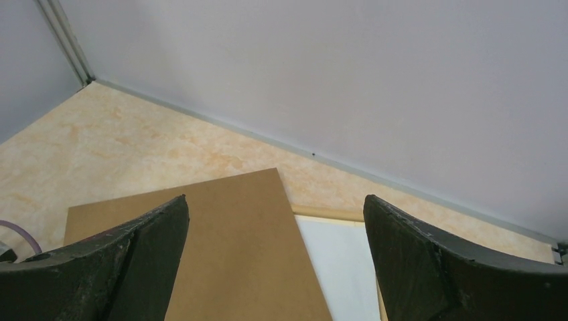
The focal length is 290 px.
point x=176, y=233 to the mat at x=335, y=267 dist (meters) = 0.419
the board at x=228, y=254 depth value (meters) = 0.495
point x=116, y=206 z-depth (meters) = 0.531
the mat at x=335, y=267 depth from viewpoint (meters) = 0.496
